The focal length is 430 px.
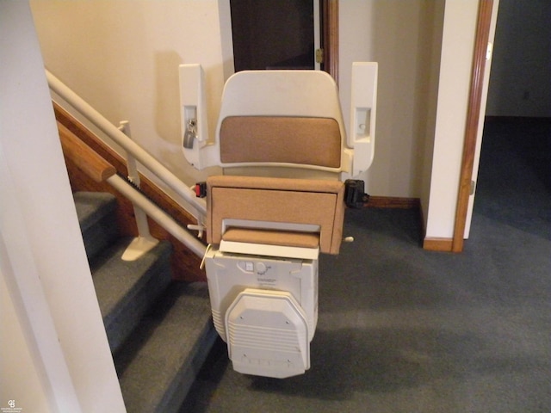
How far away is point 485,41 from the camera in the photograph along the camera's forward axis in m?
1.97

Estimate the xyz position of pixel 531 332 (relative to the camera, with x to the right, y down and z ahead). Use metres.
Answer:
(1.03, 0.51, 1.72)

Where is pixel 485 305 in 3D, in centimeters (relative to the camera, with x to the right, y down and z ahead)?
(93, 44, 190)

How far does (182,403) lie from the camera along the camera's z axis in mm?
1439

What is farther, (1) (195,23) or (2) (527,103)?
(2) (527,103)

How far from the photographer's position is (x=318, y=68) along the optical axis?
2.73 m

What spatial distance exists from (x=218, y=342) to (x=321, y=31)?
1.90 m

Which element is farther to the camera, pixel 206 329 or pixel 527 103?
pixel 527 103

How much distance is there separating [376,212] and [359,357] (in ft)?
4.58

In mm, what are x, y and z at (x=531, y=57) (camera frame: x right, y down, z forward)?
(2776, -1619, 4645)

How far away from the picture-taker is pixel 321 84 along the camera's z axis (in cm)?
123

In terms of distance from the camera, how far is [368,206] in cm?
297

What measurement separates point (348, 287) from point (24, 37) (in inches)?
69.0

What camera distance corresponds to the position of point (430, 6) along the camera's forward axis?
2.37 meters

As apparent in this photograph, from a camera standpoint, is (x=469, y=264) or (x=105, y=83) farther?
(x=469, y=264)

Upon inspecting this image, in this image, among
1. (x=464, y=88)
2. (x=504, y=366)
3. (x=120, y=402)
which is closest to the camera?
(x=120, y=402)

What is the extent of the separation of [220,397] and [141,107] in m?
1.11

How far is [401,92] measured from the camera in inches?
103

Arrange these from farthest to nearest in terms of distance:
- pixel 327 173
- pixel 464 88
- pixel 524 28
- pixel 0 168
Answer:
pixel 524 28
pixel 464 88
pixel 327 173
pixel 0 168

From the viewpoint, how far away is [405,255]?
7.73ft

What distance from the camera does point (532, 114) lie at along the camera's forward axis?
192 inches

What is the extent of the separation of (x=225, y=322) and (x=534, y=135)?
4288 millimetres

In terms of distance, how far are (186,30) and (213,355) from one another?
3.99 ft
